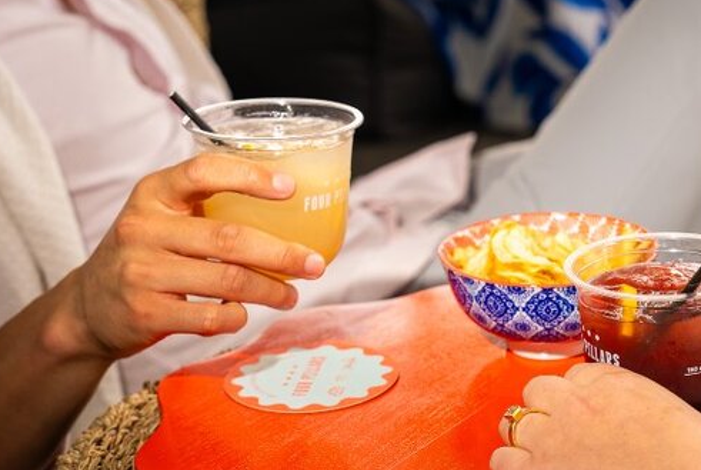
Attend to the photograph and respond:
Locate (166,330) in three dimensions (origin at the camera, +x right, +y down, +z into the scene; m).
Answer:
(-0.14, 0.07, 1.04)

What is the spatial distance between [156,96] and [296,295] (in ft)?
2.02

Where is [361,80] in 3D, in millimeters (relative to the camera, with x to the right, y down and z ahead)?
(21, -280, 2534)

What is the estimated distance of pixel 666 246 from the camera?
1051mm

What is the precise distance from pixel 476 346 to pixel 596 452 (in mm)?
313

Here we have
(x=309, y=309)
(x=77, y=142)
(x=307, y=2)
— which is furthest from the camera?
(x=307, y=2)

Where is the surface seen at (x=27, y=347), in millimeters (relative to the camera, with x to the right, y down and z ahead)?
(-253, 89, 1102)

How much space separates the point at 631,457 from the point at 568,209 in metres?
0.63

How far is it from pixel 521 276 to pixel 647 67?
0.44m

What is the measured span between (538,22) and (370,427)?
68.4 inches

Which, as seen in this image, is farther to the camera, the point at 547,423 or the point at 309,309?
the point at 309,309

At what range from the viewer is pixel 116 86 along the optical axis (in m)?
1.57

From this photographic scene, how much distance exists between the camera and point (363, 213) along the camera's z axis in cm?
162

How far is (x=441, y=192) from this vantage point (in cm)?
172

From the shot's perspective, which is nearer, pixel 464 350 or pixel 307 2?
pixel 464 350

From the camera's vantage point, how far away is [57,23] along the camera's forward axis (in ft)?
5.22

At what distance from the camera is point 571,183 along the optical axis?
143 centimetres

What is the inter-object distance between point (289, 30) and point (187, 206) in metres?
1.56

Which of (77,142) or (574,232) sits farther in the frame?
(77,142)

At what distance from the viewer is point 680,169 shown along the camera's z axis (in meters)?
1.41

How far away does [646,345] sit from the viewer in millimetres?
924

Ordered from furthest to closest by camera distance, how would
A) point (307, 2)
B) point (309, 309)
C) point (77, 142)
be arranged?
point (307, 2)
point (77, 142)
point (309, 309)

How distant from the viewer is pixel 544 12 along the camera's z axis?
2.62 m
